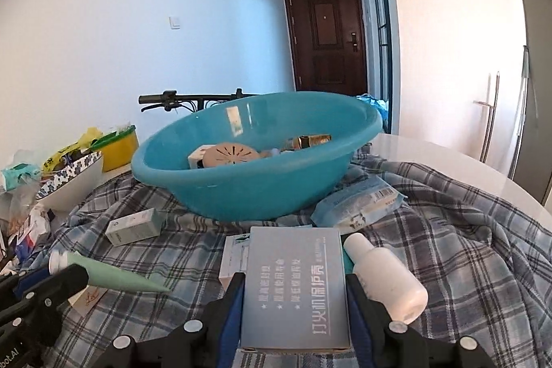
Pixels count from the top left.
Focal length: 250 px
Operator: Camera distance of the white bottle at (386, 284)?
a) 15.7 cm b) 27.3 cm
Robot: a
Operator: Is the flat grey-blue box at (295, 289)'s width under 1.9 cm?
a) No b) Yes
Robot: a
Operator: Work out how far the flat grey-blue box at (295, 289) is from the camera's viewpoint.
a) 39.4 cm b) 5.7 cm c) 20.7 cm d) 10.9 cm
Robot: d
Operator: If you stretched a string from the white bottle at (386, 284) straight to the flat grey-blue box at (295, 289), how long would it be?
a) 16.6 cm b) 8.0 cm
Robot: b
